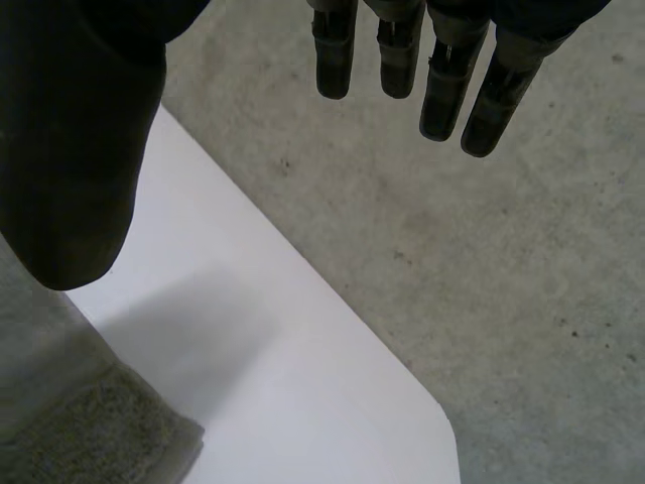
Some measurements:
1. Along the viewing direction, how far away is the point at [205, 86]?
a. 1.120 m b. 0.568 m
b
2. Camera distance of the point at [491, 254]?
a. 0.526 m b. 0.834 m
a
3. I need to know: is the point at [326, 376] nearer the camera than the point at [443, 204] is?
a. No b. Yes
b
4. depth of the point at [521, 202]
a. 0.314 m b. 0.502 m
b
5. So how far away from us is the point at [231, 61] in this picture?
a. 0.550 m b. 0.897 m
a
